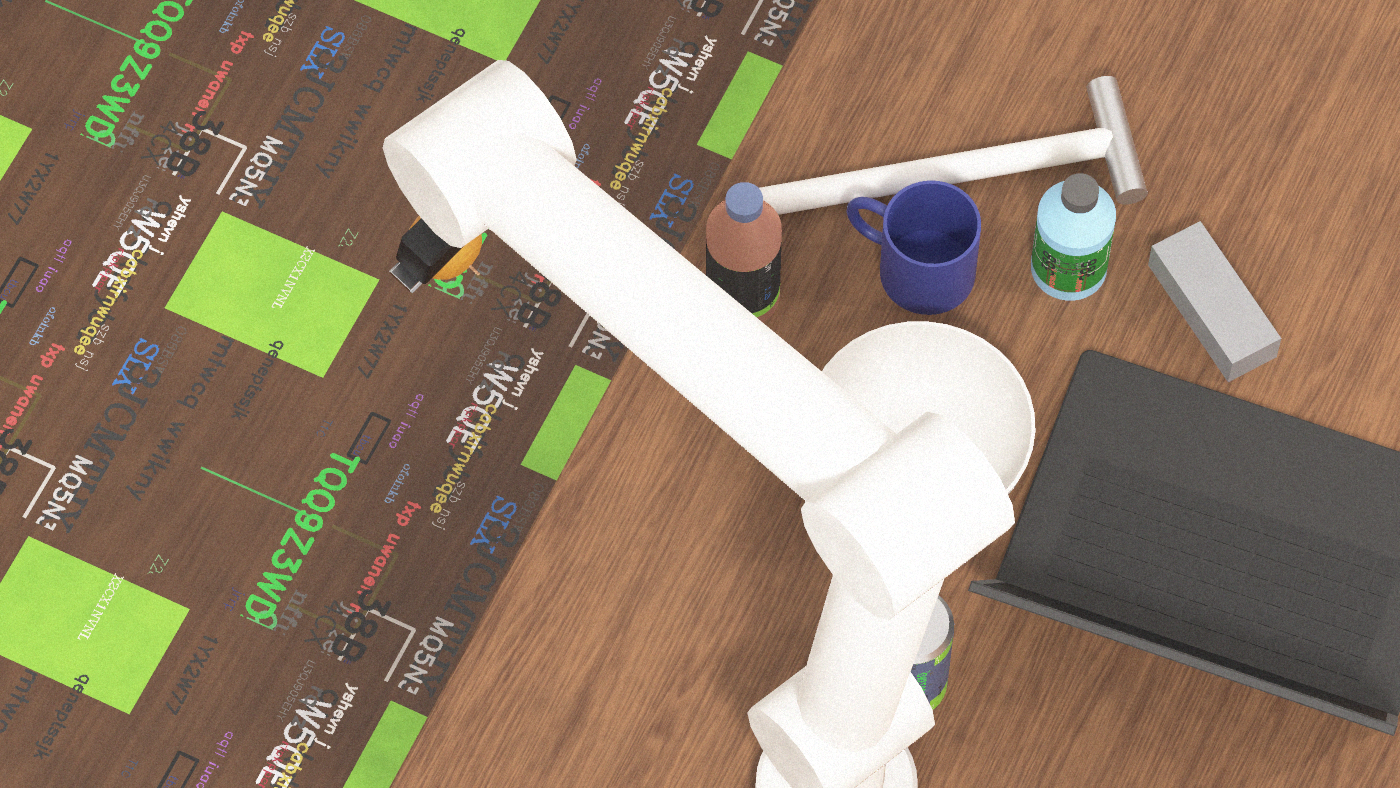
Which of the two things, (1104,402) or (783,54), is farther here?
(783,54)

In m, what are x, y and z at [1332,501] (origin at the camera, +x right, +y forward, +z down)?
(0.512, 3.757, 0.087)

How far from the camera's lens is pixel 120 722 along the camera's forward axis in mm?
4336

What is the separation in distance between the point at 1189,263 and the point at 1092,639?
0.335 m

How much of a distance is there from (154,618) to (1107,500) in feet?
3.476

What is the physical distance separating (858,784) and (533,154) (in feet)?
1.811

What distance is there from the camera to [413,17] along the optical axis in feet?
15.315

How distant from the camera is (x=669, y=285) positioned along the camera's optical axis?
10.542 ft

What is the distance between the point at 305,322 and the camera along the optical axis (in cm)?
451.8

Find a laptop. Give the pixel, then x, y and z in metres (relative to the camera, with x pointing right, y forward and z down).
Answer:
[1216,539], at (0.417, 3.741, 0.117)

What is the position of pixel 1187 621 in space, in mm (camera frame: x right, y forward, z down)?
(390, 3710, 182)

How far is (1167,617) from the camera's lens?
12.180 ft

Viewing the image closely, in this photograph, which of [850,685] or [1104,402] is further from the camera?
[1104,402]

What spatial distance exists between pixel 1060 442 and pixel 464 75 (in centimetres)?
107.0

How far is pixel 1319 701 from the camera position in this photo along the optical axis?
3.480 meters

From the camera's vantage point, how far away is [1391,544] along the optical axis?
12.271 feet

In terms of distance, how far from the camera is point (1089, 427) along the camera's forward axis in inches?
149.06

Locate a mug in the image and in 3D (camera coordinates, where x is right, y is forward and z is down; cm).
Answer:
(924, 245), at (18.7, 386.8, -12.4)

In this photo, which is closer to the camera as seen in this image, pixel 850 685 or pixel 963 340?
pixel 850 685
